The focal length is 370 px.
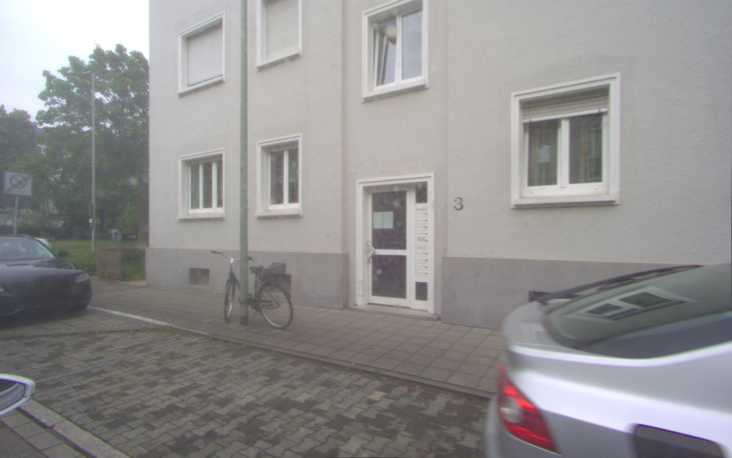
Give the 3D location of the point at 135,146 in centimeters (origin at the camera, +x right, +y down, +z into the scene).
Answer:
(-1520, -567, 2466)

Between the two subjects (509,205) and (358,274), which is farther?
(358,274)

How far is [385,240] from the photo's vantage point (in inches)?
272

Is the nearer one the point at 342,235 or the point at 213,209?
the point at 342,235

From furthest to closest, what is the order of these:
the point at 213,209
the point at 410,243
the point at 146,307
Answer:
the point at 213,209
the point at 146,307
the point at 410,243

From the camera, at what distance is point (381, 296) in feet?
23.0

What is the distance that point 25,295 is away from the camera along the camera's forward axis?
5.82 meters

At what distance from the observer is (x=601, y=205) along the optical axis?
4.85 meters

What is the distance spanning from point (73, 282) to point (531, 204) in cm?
767

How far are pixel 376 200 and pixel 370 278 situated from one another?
141 cm

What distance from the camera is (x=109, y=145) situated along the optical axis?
2359 centimetres

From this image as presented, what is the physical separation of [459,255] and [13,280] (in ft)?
23.1

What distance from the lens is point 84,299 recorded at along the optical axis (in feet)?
22.0

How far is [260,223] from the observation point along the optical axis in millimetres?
8214

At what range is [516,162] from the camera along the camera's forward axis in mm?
5420

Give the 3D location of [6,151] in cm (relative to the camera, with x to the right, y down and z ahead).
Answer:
(-3225, -728, 3353)

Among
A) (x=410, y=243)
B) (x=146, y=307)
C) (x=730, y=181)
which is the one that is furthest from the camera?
(x=146, y=307)

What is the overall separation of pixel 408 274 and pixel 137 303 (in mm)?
5633

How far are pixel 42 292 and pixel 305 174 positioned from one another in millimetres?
4791

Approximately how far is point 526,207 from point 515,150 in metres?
0.81

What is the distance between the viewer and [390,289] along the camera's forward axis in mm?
6807

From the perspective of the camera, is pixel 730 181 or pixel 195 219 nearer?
pixel 730 181

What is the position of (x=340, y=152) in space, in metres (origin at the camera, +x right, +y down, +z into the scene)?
(-0.49, -1.51, 7.04)
